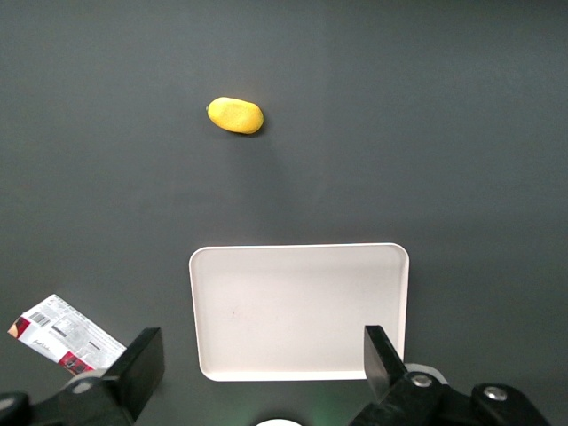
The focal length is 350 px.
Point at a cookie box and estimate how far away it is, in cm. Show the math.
Location: (67, 332)
Endpoints: (52, 359), (84, 317)
Span in the image = sqrt((84 - 52)^2 + (359 - 317)^2) = 53 px
Actual span: about 8.5 cm
Depth = focal length * actual span / span in the image = 350 * 8.5 / 53 = 56.1 cm
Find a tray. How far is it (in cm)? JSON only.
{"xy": [296, 310], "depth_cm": 61.9}
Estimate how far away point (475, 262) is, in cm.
59.5
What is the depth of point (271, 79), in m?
0.535
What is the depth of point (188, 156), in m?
0.564
